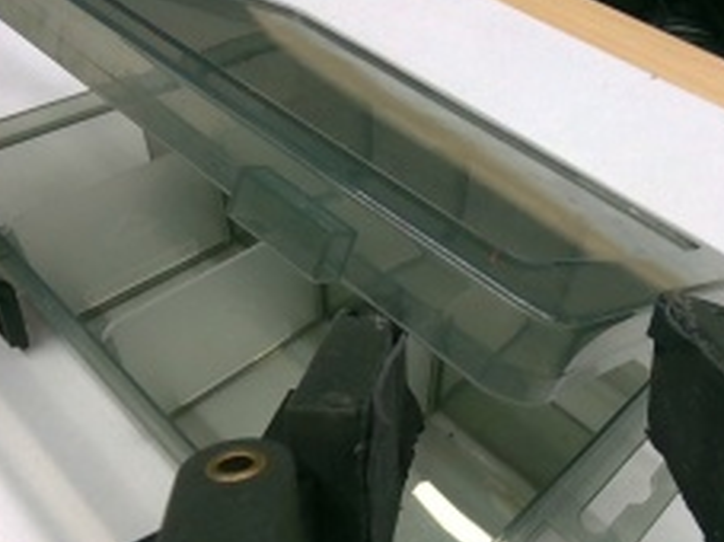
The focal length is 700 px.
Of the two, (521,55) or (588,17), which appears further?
(588,17)

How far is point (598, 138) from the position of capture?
0.306 m

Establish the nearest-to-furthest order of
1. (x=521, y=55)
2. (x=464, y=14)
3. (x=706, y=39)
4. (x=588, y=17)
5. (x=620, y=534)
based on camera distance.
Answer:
(x=620, y=534), (x=521, y=55), (x=464, y=14), (x=588, y=17), (x=706, y=39)

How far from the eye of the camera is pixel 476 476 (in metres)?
0.184

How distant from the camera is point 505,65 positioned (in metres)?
0.353

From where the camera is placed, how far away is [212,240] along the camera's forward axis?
246mm

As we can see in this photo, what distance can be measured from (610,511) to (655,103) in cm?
23.6

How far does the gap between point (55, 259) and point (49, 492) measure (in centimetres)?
6.4

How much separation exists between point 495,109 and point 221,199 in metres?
0.144

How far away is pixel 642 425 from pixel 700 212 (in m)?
0.149

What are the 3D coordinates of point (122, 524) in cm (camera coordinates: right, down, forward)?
(-5.8, 6.3, 17.9)

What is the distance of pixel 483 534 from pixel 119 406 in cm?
10.6

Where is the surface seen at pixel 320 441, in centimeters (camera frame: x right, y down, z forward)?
(-0.4, 1.8, 7.2)

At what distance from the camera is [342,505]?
0.236 ft

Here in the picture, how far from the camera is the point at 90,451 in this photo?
7.63 inches

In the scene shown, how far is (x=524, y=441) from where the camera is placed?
179mm

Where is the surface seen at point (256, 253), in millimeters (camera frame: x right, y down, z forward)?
(-27, -4, 189)

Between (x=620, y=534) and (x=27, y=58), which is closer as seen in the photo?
(x=620, y=534)

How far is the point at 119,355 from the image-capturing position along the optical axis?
0.174m

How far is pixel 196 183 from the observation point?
0.229 meters

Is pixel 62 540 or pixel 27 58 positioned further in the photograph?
pixel 27 58

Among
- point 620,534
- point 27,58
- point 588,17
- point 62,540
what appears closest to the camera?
point 620,534

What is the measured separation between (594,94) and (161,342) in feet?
0.814
